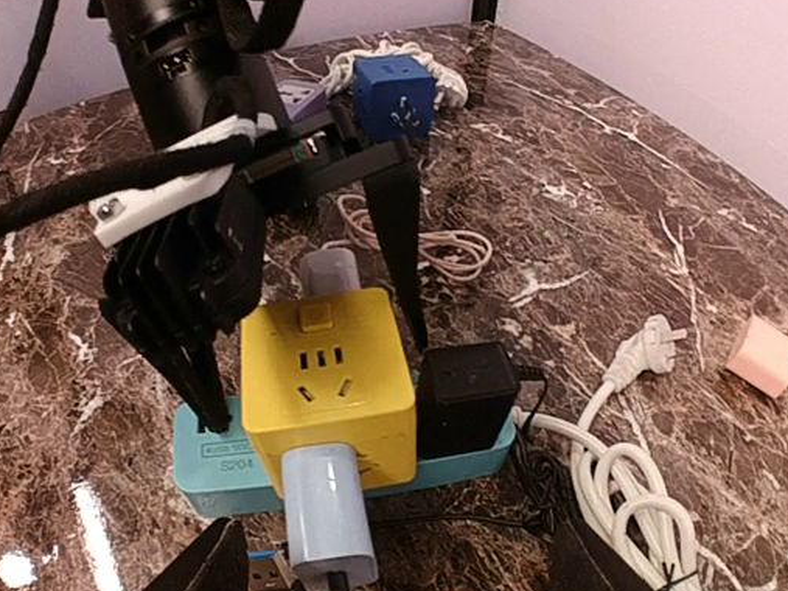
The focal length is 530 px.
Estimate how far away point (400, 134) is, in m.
0.470
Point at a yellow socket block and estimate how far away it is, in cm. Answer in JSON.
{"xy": [325, 377], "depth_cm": 18.2}
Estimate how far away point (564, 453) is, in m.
0.263
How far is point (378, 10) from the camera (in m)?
0.713
